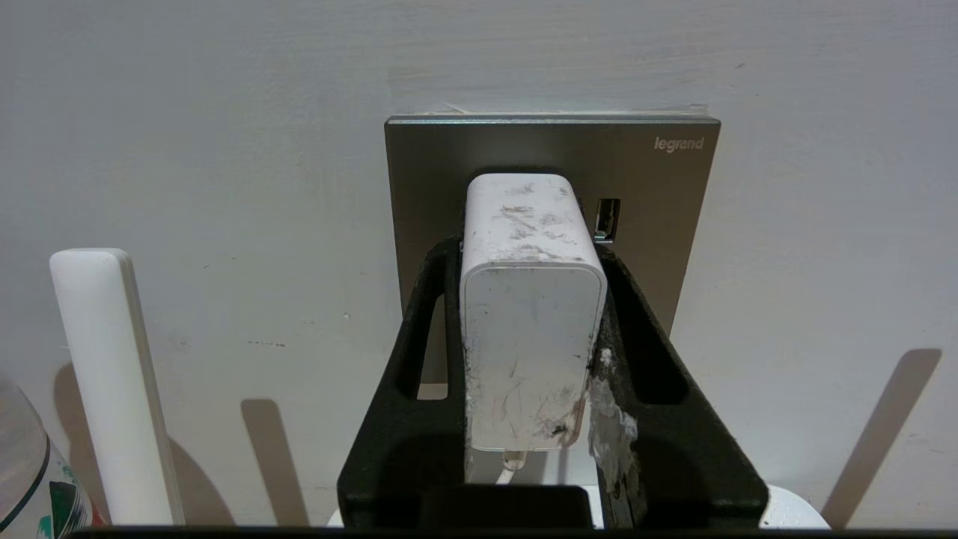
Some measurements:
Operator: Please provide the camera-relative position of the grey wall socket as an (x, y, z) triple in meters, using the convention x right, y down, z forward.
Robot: (0.041, -0.032, 0.132)
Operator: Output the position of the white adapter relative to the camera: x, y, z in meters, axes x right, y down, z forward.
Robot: (0.011, 0.001, 0.096)
